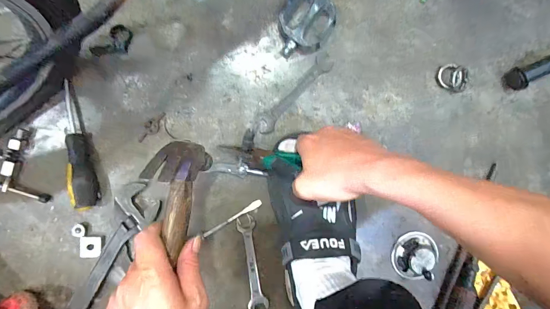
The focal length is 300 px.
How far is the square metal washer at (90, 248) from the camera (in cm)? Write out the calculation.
Opposite edges: (79, 246), (102, 246)
Actual size across the line of sight ≈ 3.2 cm
Apparent size = 102 - 79 = 23 px
Distance = focal length * actual size / apparent size = 300 * 3.2 / 23 = 41.7 cm
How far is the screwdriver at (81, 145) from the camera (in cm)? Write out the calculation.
Opposite edges: (65, 79), (91, 207)
Actual size across the line of sight ≈ 17.6 cm
Apparent size = sqrt((91 - 65)^2 + (207 - 79)^2) = 131 px
Distance = focal length * actual size / apparent size = 300 * 17.6 / 131 = 40.3 cm
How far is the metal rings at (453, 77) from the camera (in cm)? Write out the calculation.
Opposite edges: (434, 77), (467, 77)
Actual size across the line of sight ≈ 4.9 cm
Apparent size = 467 - 434 = 33 px
Distance = focal length * actual size / apparent size = 300 * 4.9 / 33 = 44.5 cm
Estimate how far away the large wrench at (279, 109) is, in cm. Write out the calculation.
Opposite edges: (329, 58), (256, 132)
Actual size across the line of sight ≈ 15.0 cm
Apparent size = sqrt((329 - 256)^2 + (132 - 58)^2) = 104 px
Distance = focal length * actual size / apparent size = 300 * 15.0 / 104 = 43.3 cm
